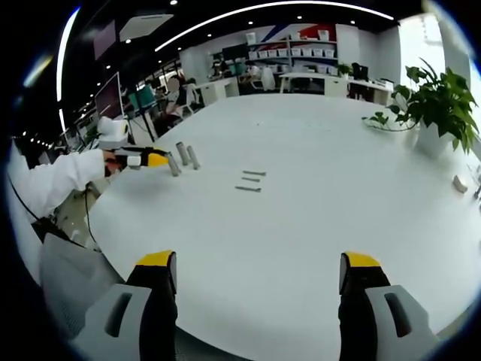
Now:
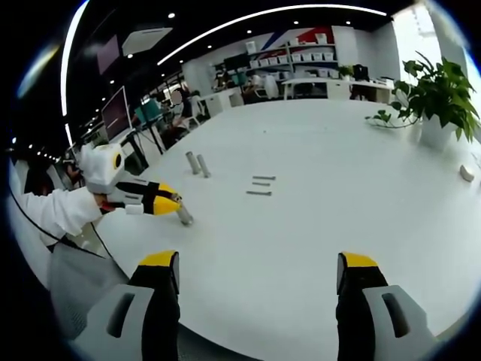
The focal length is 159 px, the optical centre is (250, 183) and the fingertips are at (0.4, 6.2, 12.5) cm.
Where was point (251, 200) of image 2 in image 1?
[242, 195]
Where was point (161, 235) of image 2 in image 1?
[151, 228]
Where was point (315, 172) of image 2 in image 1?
[307, 170]
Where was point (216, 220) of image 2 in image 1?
[204, 215]
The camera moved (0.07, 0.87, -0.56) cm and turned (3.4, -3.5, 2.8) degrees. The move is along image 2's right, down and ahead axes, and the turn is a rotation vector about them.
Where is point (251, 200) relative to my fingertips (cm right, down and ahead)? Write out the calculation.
Match in image 1: (242, 195)
Lens distortion: small
With the camera's turn undone = (242, 195) rotated by (-3.4, 3.5, -2.8) degrees = (253, 205)
Shift in y = 205 − 200 = 5 px, too small to triangulate
Depth ≈ 30.3 cm
Right of the camera = (x − centre x) × depth ÷ focal length = (251 − 250) × 30.3 ÷ 159 = 0.2 cm
Down from the camera = (y − centre y) × depth ÷ focal length = (200 − 183) × 30.3 ÷ 159 = 3.2 cm
From the fingertips = (right, down, depth) − fingertips = (0.2, 3.2, 30.3) − (0.4, 6.2, 12.5) = (-0.2, -3.0, 17.8) cm
Between the fingers? no
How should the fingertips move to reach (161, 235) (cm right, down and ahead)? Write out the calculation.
Match in image 1: (151, 228)
Lens distortion: too large to triangulate
Depth ≈ 27.8 cm
Right of the camera ≈ -18.5 cm
Down from the camera ≈ 10.6 cm
From the fingertips = (right, down, depth) − fingertips = (-18.5, 10.6, 27.8) − (0.4, 6.2, 12.5) = (-18.9, 4.4, 15.3) cm
Between the fingers? no
